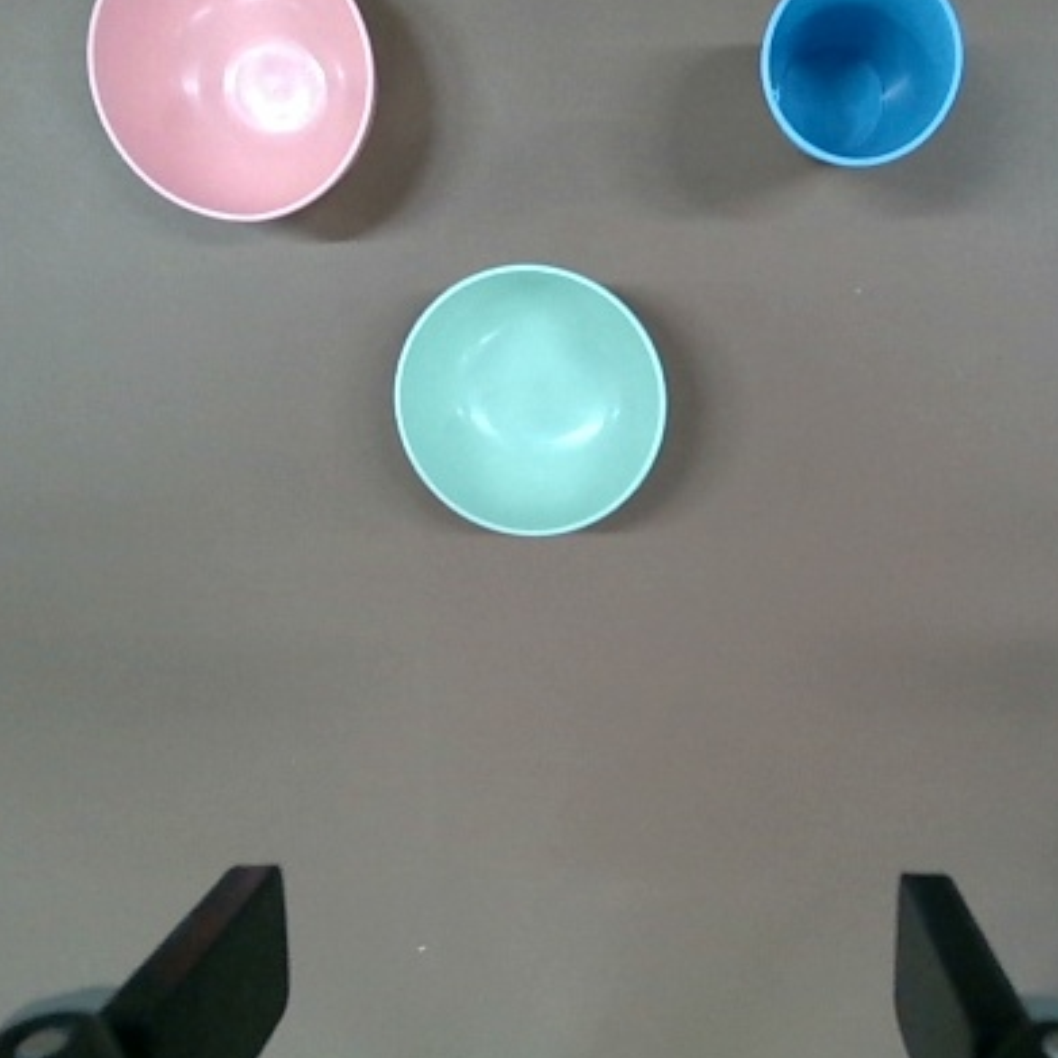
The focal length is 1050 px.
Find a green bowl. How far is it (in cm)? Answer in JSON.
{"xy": [529, 396], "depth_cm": 56.8}
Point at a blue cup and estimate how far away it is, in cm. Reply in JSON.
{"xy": [864, 36], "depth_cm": 50.0}
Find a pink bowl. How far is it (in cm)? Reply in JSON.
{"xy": [225, 44], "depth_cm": 52.3}
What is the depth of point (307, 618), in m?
0.605
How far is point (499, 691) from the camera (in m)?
0.611
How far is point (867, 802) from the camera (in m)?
0.620
